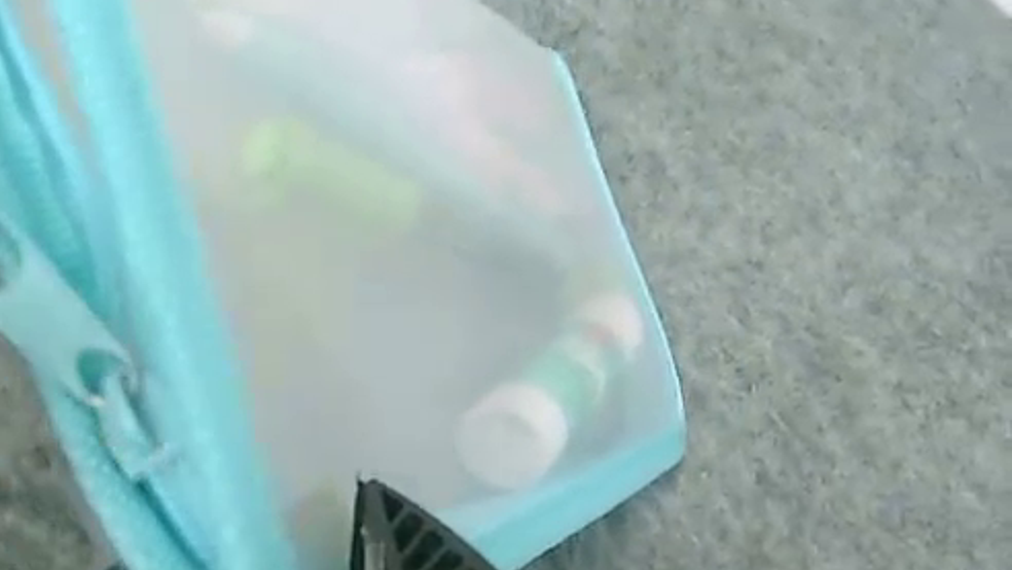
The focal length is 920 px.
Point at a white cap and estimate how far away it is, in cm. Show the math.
Pixel: (511, 439)
Opposite edges: (480, 403), (548, 471)
Size in the image = √((548 − 480)² + (471 − 403)²) = 96 px
Real size ≈ 2.4 cm
Distance = focal length × real size ÷ size in the image = 920 × 2.4 ÷ 96 = 23.0 cm
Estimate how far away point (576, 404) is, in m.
0.24
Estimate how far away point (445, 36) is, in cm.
28.2
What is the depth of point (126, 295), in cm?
10.6
